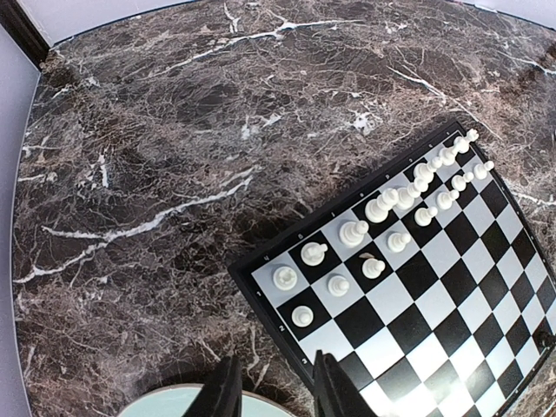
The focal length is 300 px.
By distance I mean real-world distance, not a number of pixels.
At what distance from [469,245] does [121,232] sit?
0.321 meters

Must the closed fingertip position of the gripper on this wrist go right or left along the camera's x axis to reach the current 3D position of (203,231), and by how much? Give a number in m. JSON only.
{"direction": "left", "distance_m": 0.060}

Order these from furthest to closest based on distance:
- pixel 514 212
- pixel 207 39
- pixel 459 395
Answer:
pixel 207 39, pixel 514 212, pixel 459 395

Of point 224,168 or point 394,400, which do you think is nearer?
point 394,400

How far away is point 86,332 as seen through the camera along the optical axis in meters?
0.224

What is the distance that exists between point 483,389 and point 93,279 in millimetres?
378

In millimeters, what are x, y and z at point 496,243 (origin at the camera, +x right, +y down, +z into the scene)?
(220, 33, 231)

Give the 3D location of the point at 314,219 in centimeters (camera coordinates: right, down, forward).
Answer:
(3.5, 0.8, 23.7)

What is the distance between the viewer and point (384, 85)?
29.8 centimetres

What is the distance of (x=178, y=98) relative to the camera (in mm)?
290

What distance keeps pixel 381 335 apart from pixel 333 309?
0.047m

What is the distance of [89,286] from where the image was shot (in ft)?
0.774

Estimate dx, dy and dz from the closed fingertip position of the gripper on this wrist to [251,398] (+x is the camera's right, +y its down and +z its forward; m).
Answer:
(-0.017, 0.087, 0.100)

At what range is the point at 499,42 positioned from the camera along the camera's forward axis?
0.341 m

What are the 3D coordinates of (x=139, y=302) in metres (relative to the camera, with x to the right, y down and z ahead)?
(-0.114, 0.080, 0.233)

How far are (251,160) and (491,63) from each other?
1.281 feet

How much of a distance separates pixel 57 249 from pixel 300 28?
0.372 meters

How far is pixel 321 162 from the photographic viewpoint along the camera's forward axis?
27.0 centimetres

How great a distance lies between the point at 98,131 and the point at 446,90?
0.408 m

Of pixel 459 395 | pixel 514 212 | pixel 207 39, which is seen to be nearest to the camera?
pixel 459 395

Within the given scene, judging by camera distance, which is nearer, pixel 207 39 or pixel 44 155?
pixel 44 155

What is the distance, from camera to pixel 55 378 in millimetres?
208

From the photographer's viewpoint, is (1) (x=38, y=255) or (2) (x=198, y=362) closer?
(2) (x=198, y=362)

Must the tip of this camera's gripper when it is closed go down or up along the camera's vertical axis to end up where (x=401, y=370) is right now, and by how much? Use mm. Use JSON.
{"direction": "down", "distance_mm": 76}

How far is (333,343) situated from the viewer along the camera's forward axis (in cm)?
21.0

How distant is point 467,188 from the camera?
24.7 centimetres

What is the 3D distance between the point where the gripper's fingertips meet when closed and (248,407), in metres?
0.141
